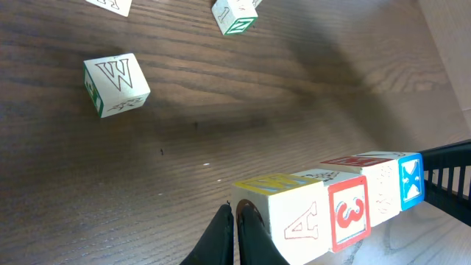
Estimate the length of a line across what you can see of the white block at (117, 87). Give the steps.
Actual size ≈ 3.6 cm
Edges: (108, 58), (124, 110)
Apparent size = √((124 − 108)² + (110 − 58)²) = 54 px
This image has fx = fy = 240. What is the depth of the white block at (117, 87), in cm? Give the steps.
Depth = focal length × actual size / apparent size = 240 × 3.6 / 54 = 16.0 cm
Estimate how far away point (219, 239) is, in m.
0.066
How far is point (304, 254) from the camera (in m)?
0.086
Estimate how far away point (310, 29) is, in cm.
33.8
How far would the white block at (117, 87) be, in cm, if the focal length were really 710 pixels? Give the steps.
Depth = focal length × actual size / apparent size = 710 × 3.6 / 54 = 47.3 cm
